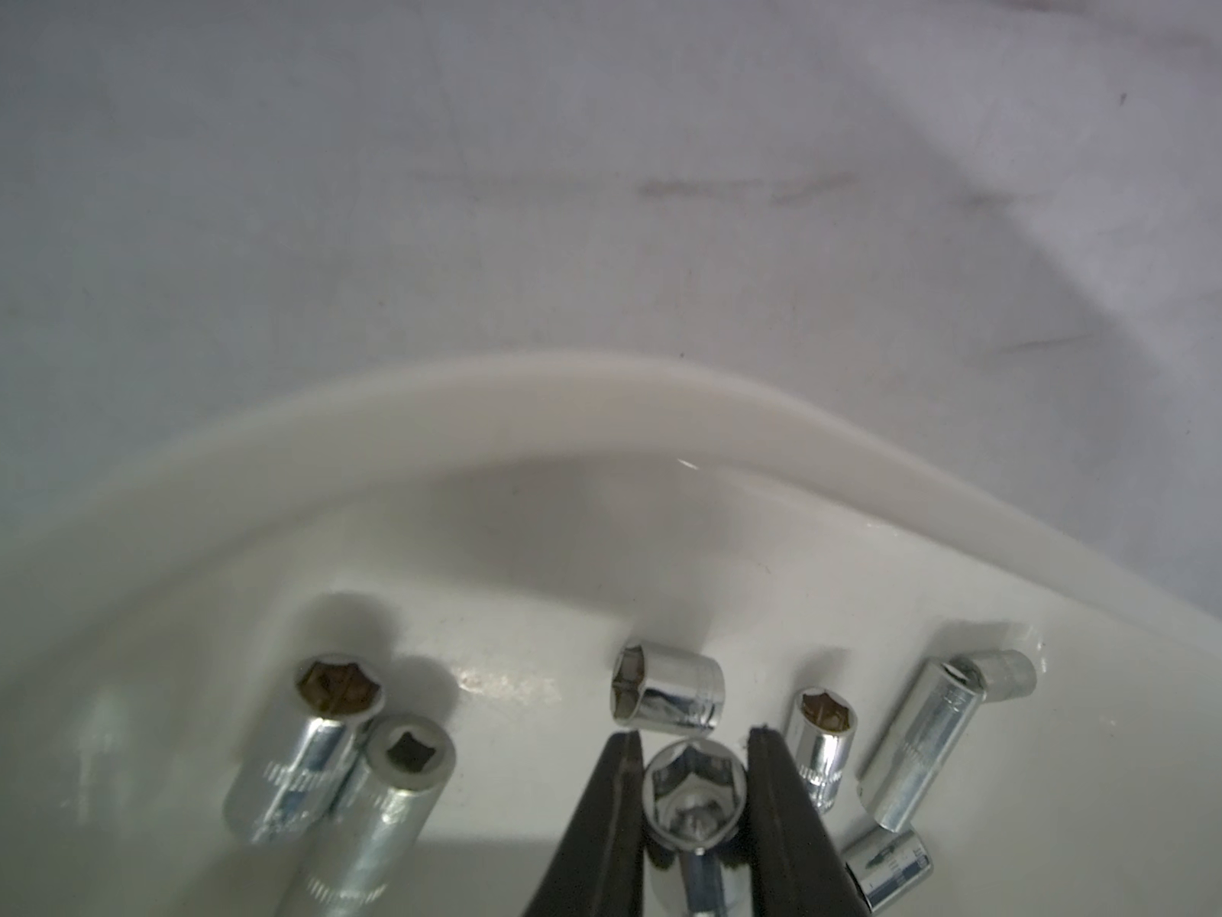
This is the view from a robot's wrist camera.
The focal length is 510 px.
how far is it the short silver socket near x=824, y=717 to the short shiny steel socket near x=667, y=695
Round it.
I'd say 5 centimeters.
